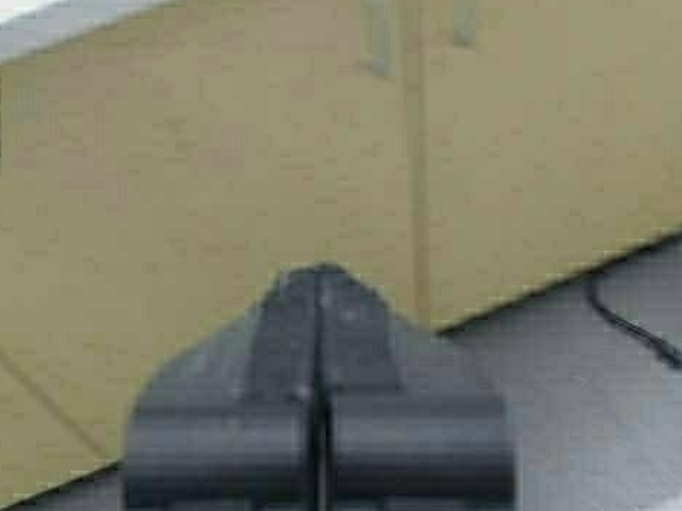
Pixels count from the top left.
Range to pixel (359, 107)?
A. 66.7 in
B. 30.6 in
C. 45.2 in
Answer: B. 30.6 in
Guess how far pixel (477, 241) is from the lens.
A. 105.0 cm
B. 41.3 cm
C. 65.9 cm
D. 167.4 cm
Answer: A. 105.0 cm
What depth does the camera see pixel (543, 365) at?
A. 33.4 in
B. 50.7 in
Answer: B. 50.7 in
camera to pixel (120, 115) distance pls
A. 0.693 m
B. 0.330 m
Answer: A. 0.693 m
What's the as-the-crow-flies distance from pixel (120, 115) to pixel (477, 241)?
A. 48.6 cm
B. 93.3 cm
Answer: A. 48.6 cm
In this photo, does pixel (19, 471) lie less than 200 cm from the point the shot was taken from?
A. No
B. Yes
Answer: B. Yes
